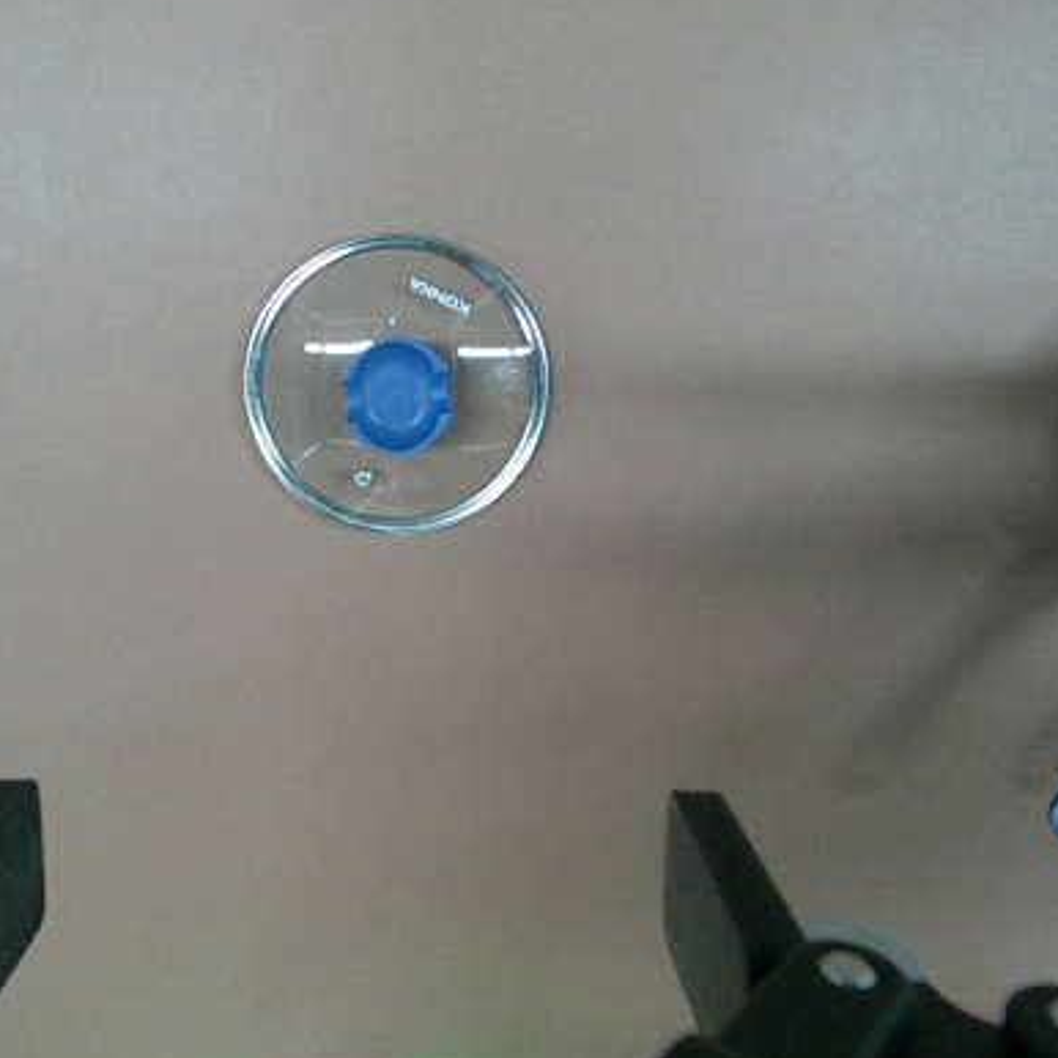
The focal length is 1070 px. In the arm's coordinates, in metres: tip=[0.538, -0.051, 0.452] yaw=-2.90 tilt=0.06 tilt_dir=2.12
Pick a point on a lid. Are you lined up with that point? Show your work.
Lid: at (398, 357)
Where the gripper would land: (390, 441)
Gap right in the image ≈ 0.006 m
Gap up in the image ≈ 0.052 m
Image right, in the arm's axes = (cos(yaw), sin(yaw)) = (cos(-2.90), sin(-2.90)) = (-0.971, -0.239)
Image up, in the arm's axes = (-sin(yaw), cos(yaw)) = (0.239, -0.971)
Move = gap right · image right + gap up · image up = 0.006 · (-0.971, -0.239) + 0.052 · (0.239, -0.971) = (0.007, -0.052) m
Target = tip + move = (0.538, -0.051) + (0.007, -0.052) = (0.545, -0.103) m
Length of the move = √(0.007² + (-0.052)²) = 0.052 m
Lined up (within 0.02 m)? 0.052 ≥ 0.02, so no
